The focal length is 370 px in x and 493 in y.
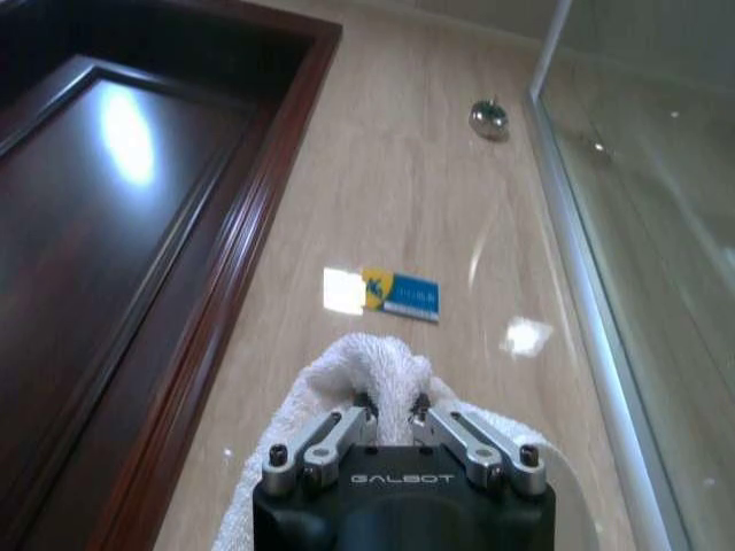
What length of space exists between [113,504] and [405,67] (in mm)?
943

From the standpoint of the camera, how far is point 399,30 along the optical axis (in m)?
1.13

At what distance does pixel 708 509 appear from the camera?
1.180 feet

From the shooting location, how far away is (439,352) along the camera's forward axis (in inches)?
19.05

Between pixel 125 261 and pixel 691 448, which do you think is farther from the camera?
pixel 125 261

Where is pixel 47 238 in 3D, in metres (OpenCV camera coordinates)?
(-0.564, -0.056, 0.650)

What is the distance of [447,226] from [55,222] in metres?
0.70

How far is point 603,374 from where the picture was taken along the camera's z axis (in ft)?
1.59

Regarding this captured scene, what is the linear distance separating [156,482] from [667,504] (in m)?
0.50

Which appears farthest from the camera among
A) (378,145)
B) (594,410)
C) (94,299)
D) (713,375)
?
(378,145)

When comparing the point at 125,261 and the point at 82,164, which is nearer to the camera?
the point at 125,261

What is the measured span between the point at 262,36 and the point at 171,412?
87.9 centimetres

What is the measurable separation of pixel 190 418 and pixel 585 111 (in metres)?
0.84

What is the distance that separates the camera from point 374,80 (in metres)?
0.93

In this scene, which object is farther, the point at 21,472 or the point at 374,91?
the point at 374,91

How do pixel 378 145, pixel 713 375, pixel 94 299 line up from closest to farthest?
pixel 713 375, pixel 94 299, pixel 378 145

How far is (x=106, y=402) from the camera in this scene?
0.49 m

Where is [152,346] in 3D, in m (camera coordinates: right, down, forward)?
(-0.320, 0.071, 0.546)

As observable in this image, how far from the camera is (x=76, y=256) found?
2.078ft

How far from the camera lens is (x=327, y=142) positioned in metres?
0.75

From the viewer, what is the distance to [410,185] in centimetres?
70.2

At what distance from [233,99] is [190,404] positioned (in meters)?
0.81

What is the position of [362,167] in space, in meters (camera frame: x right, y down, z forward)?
(-0.016, -0.164, 0.717)
